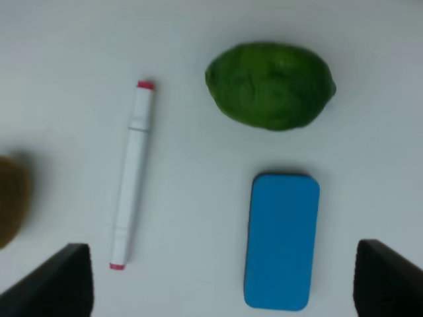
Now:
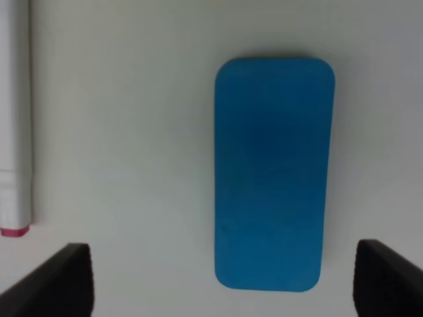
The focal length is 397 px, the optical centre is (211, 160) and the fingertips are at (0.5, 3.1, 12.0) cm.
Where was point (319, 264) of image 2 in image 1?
[308, 292]
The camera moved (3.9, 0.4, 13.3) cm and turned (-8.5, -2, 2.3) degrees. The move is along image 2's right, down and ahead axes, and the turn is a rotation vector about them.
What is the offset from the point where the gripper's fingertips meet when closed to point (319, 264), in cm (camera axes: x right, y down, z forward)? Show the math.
In image 1: (308, 292)
Lens distortion: small
Corrected for the turn = (308, 292) rotated by (8.5, 2, -2.3) degrees = (323, 226)
Shift in y = 226 - 264 = -38 px
Pixels from centre = 226 - 160 = 66 px
Depth = (focal length · move down - pixels from centre · move ahead) / shift = (397 · 0.4 - 66 · 13.3) / (-38) = (158.8 - 877.8) / (-38) = -719 / (-38) = 18.9 cm
Right of the camera = (x - centre x) · depth / focal length = (319 - 211) · 18.9 / 397 = 5.1 cm
Down from the camera = (y - centre y) · depth / focal length = (264 - 160) · 18.9 / 397 = 5.0 cm
From the fingertips = (right, down, depth) - fingertips = (5.1, 5.0, 18.9) - (0.5, 3.1, 12.0) = (4.6, 1.9, 6.9) cm
Between the fingers? no
